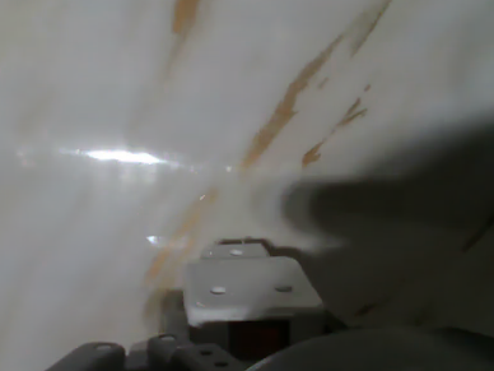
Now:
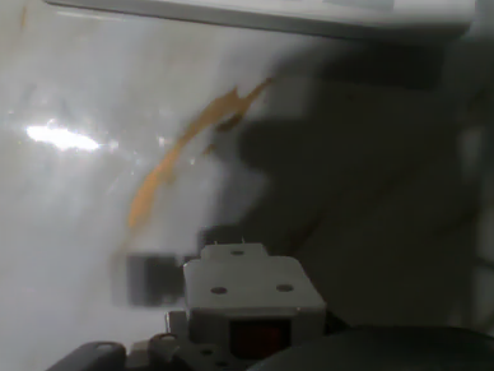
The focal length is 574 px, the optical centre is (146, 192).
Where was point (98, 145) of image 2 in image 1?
out of view
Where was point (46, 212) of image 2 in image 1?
[87, 28]
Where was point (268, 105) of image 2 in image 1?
out of view
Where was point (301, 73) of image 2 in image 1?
out of view
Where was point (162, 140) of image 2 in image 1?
out of view
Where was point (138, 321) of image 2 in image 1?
[195, 138]
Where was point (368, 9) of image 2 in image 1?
out of view
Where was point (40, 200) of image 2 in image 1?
[79, 17]
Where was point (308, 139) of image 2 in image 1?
out of view
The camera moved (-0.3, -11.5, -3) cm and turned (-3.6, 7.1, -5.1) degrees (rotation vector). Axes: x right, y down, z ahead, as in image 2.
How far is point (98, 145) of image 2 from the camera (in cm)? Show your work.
In image 1: out of view, so can't triangulate
Depth ≈ 30.6 cm
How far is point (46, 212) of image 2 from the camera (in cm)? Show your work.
In image 1: (87, 28)
Lens distortion: small
Without the rotation = (87, 28) rotated by (3.6, -7.1, 5.1) degrees = (29, -23)
Shift in y = -23 - 212 = -235 px
Pixels from centre = -23 - 192 = -215 px
Depth = (focal length * move down - pixels from centre * move ahead) / shift = (574 * (-11.5) - (-215) * (-3)) / (-235) = (-6601 - 645) / (-235) = -7246 / (-235) = 30.8 cm
